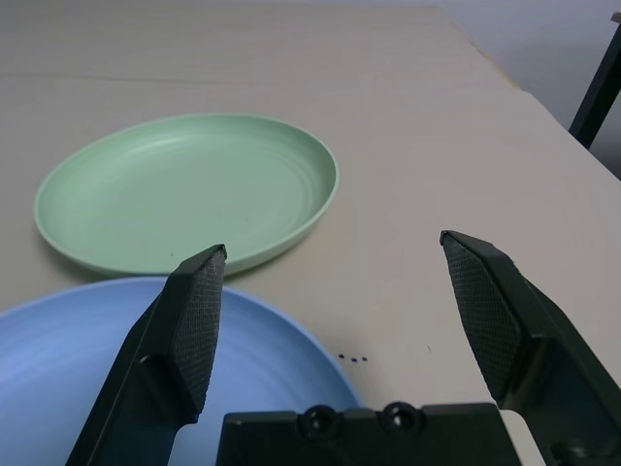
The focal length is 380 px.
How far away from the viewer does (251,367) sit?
178 millimetres

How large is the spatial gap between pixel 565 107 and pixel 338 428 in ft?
3.852

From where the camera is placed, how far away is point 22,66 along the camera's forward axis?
1.737 feet

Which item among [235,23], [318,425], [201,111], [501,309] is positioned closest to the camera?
[318,425]

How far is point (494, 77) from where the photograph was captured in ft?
1.678

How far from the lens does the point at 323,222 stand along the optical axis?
26.4 centimetres

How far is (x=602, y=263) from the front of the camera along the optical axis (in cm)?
23.5

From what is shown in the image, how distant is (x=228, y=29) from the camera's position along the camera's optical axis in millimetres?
712

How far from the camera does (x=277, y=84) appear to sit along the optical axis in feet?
1.607

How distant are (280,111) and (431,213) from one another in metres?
0.223

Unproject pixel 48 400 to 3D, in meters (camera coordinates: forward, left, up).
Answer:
(0.165, 0.111, -0.073)

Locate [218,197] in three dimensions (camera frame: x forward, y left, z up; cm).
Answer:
(27.6, 6.2, 2.5)

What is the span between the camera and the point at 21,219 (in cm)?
26.5

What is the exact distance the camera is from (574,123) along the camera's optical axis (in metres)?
0.868

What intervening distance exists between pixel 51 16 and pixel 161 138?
71.2 centimetres

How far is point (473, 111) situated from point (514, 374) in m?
0.401

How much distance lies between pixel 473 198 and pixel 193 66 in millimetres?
437

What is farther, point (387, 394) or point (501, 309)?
point (387, 394)

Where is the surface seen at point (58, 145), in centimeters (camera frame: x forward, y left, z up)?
(35.5, 23.0, 8.2)

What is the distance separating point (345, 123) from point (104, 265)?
0.278 meters

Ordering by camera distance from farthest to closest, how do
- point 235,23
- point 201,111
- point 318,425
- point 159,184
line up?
1. point 235,23
2. point 201,111
3. point 159,184
4. point 318,425

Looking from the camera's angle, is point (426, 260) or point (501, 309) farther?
point (426, 260)

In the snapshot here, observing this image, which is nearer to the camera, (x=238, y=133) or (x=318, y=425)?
(x=318, y=425)
